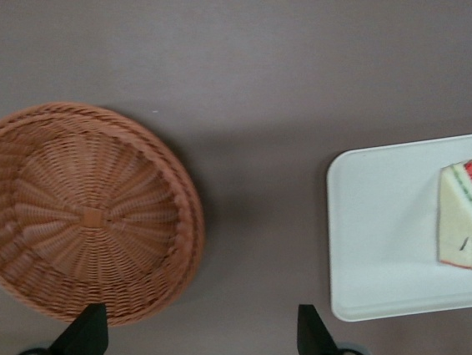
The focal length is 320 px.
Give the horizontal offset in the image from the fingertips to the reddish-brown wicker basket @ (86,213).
Left: 17.7cm.
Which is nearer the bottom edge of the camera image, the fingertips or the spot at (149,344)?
The spot at (149,344).
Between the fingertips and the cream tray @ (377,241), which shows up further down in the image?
The fingertips.
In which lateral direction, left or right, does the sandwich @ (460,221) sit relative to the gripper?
Right.
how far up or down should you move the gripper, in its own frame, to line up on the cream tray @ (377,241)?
Down: 5.0cm.
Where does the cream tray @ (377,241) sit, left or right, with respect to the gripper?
Right.
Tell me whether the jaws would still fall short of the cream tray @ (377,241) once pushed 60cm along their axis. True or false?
False.
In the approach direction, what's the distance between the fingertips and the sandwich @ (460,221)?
28.8cm.
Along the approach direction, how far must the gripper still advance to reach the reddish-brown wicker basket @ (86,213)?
27.0cm.
